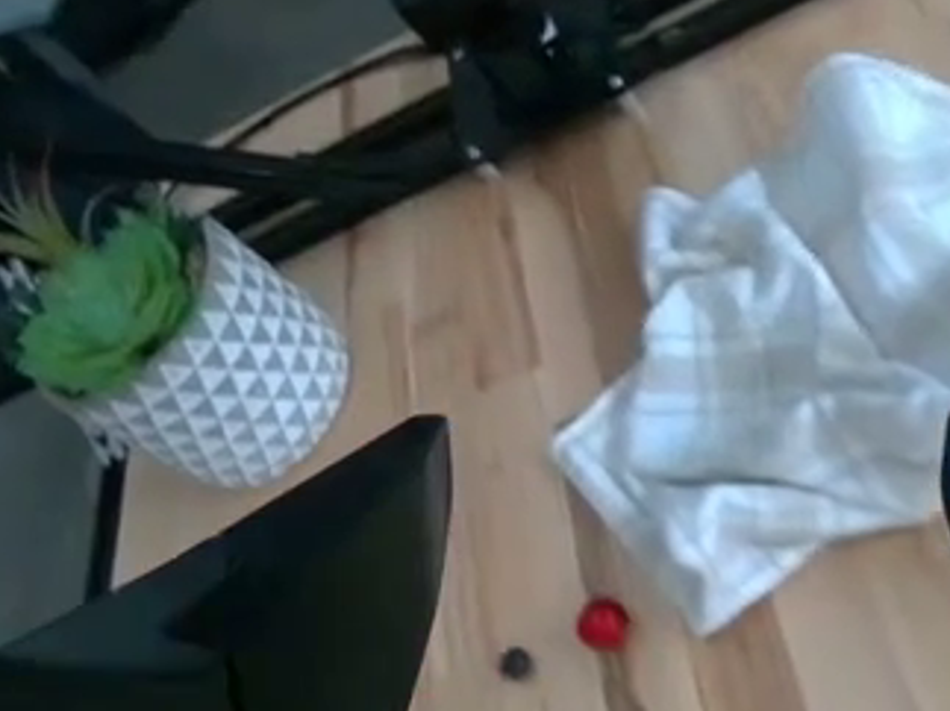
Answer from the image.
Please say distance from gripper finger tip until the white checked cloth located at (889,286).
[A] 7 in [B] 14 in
B
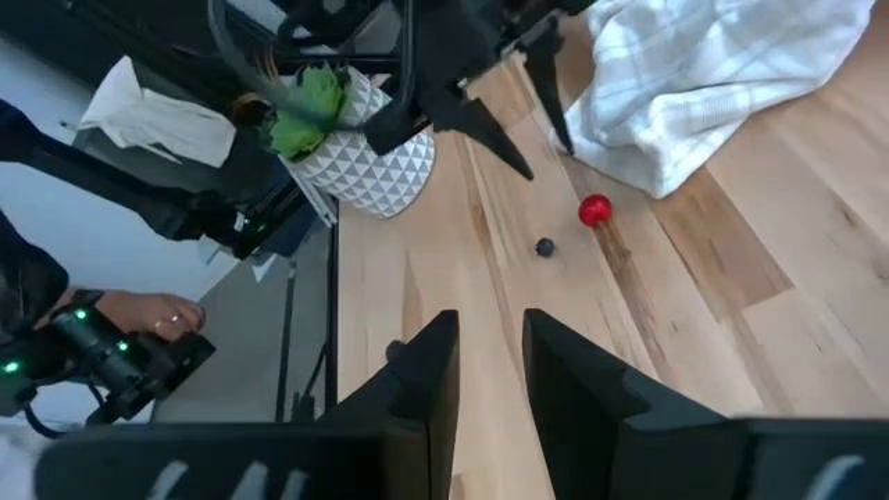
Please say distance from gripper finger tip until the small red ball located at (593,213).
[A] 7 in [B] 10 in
B
